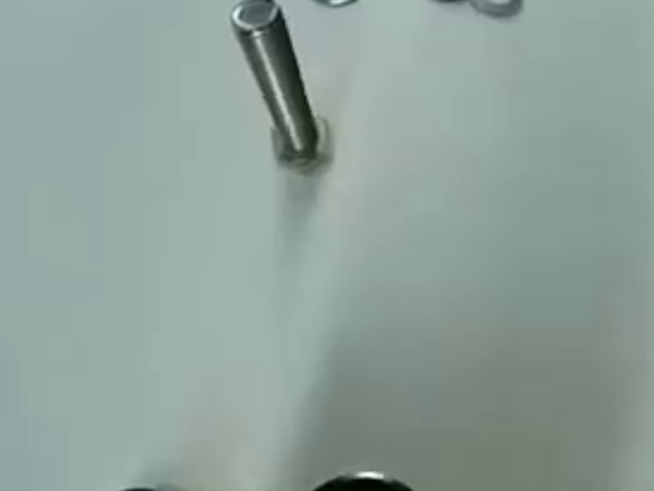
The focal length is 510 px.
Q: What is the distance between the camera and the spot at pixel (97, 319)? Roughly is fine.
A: 15 centimeters, roughly.
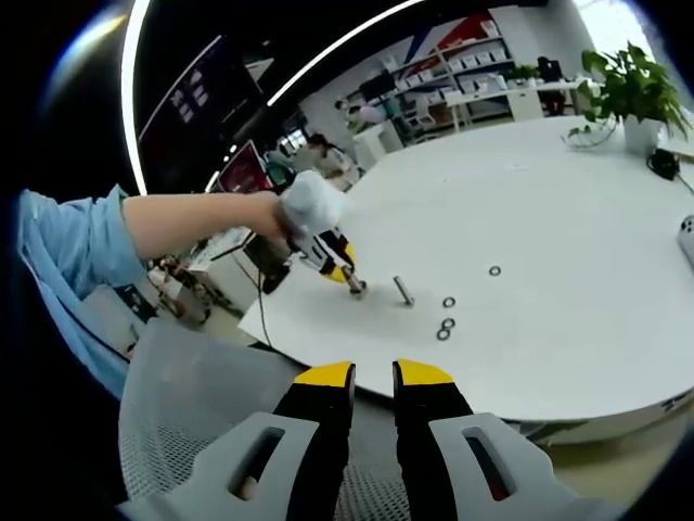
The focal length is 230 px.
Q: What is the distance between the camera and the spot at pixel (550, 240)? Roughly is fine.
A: 29 centimeters, roughly.
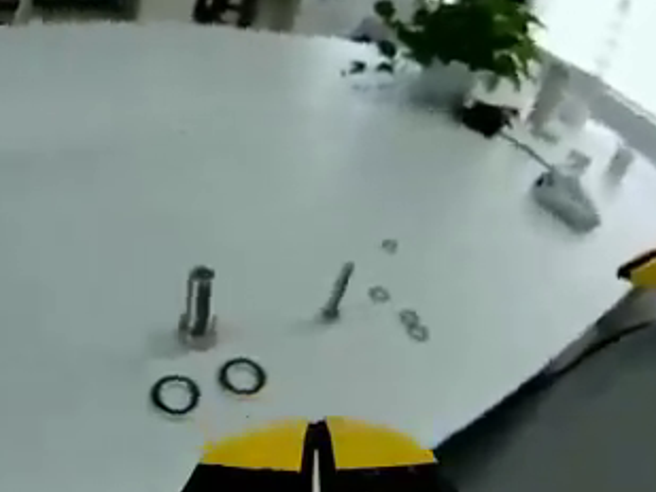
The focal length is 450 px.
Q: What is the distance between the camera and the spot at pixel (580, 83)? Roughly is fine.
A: 217 centimeters, roughly.
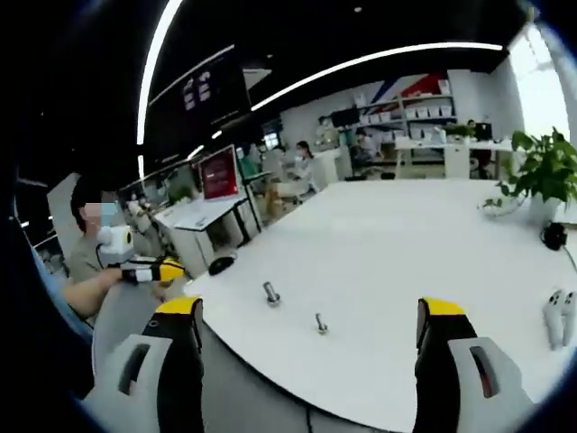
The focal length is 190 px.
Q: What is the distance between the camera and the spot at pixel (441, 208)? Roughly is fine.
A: 63 centimeters, roughly.
